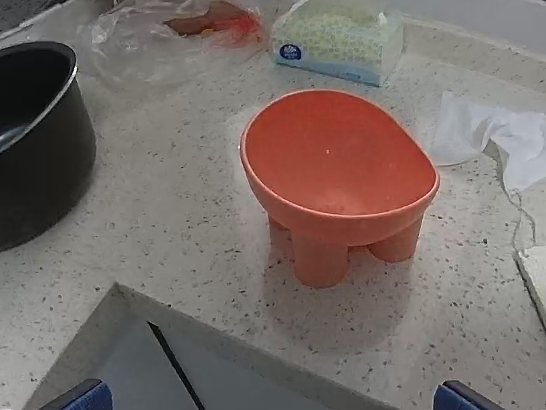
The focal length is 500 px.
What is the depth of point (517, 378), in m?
0.301
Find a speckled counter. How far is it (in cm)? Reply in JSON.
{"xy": [160, 223], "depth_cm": 40.8}
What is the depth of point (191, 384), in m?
0.630
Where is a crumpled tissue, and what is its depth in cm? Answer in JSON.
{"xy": [502, 136], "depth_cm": 41.3}
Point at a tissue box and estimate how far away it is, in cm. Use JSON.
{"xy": [338, 35], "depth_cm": 47.9}
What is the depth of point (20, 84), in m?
0.452
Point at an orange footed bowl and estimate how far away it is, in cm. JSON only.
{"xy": [338, 169], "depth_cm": 37.7}
